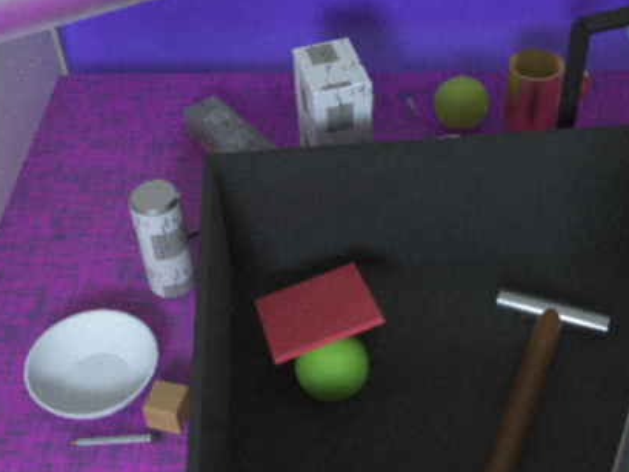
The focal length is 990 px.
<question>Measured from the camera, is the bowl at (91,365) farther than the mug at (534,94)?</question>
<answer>No</answer>
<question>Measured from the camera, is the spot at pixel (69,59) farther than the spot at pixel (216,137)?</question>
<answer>Yes</answer>
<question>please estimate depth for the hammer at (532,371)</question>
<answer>37.7 inches</answer>
